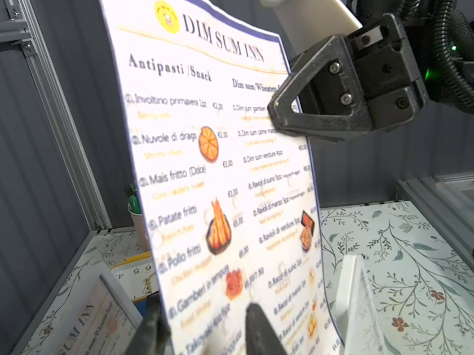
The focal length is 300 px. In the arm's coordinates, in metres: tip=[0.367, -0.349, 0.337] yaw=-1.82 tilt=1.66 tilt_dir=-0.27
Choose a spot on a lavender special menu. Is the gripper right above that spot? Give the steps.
Lavender special menu: pixel (223, 175)
Going straight down, the gripper lands at: (205, 331)
Gap right in the picture ~ 0.015 m
Gap up in the picture ~ 0.044 m
Picture right, in the arm's axes = (cos(yaw), sin(yaw)) = (cos(-1.82), sin(-1.82)) = (-0.247, -0.969)
Picture up, in the arm's axes = (-sin(yaw), cos(yaw)) = (0.969, -0.247)
Move = gap right * picture right + gap up * picture up = 0.015 * (-0.247, -0.969) + 0.044 * (0.969, -0.247) = (0.039, -0.025) m
Target = tip + move = (0.367, -0.349) + (0.039, -0.025) = (0.406, -0.374) m
Distance to move = sqrt(0.039**2 + (-0.025)**2) = 0.046 m
Lined up (within 0.02 m)? 0.046 >= 0.02, so no
